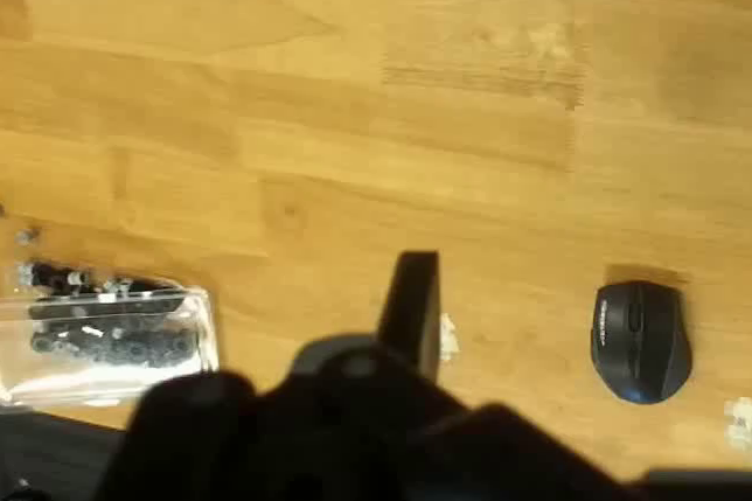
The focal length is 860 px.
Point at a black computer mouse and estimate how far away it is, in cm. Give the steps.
Location: (642, 353)
Endpoints: (629, 282), (649, 403)
Apparent size = √((649 - 629)² + (403 - 282)²) = 123 px
Real size ≈ 8.9 cm
Distance = focal length × real size / apparent size = 860 × 8.9 / 123 = 62.2 cm
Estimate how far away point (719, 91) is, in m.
0.526
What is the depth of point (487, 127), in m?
0.574
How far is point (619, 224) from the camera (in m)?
0.583
